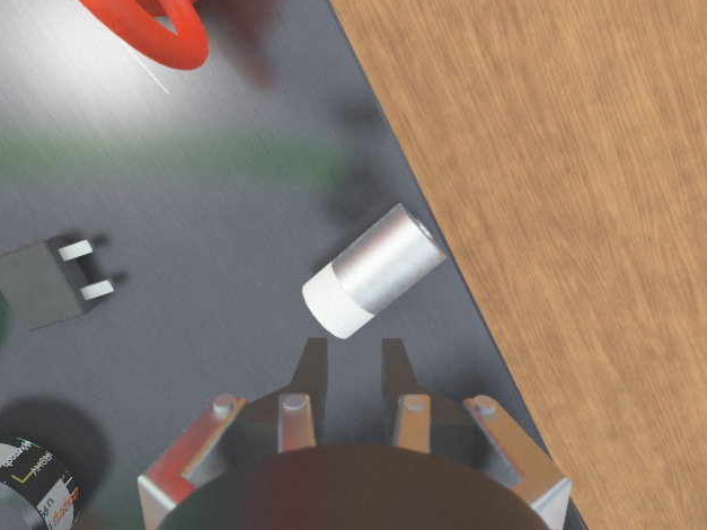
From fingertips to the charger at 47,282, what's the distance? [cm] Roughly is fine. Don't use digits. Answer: seventeen centimetres
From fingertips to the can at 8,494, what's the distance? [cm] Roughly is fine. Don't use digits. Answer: twenty-three centimetres
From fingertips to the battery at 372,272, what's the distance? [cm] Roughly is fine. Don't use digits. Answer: six centimetres
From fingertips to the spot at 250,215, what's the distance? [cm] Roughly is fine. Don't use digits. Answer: eleven centimetres
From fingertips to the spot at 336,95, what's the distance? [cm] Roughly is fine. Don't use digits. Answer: twelve centimetres
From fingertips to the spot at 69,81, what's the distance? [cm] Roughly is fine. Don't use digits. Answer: eighteen centimetres
